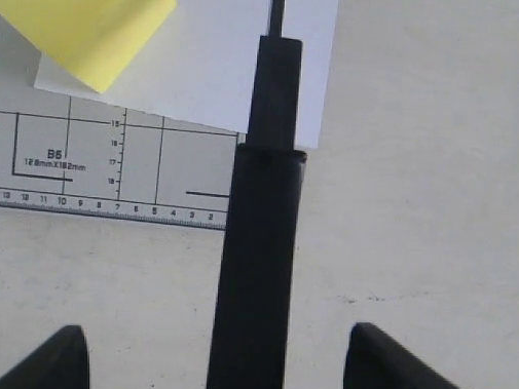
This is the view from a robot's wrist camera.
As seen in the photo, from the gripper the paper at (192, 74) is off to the left.
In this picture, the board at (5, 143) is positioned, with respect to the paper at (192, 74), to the left.
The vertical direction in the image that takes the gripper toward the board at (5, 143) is up.
